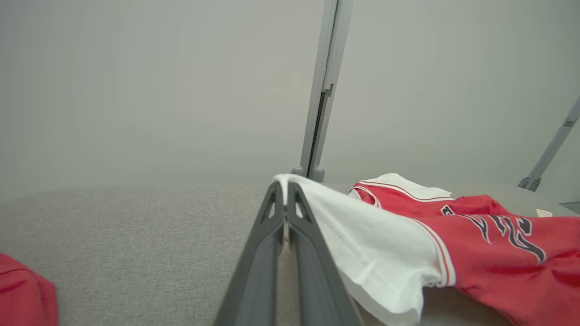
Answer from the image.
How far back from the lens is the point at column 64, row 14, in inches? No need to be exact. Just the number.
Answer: 17
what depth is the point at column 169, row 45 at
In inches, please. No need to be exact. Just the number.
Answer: 20
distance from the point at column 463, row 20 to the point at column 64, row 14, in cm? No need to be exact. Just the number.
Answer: 98
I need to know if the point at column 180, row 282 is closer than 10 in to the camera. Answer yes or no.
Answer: yes
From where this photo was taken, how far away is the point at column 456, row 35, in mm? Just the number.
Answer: 610
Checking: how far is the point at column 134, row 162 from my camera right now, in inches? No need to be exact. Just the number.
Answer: 24
